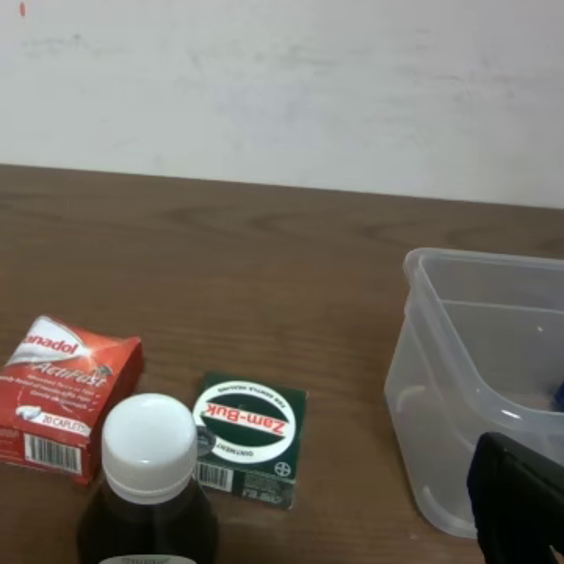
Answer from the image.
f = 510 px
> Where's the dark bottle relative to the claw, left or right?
Left
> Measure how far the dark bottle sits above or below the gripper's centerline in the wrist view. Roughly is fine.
7 cm down
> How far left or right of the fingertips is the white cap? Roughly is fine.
2 cm left
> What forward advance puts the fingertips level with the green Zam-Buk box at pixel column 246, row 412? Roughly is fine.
15 cm
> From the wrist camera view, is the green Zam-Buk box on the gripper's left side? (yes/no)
No
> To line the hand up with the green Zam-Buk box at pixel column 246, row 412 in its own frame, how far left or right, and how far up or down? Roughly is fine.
2 cm right, 11 cm down
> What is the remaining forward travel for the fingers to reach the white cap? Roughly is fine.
5 cm
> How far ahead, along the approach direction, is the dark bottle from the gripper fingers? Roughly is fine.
4 cm
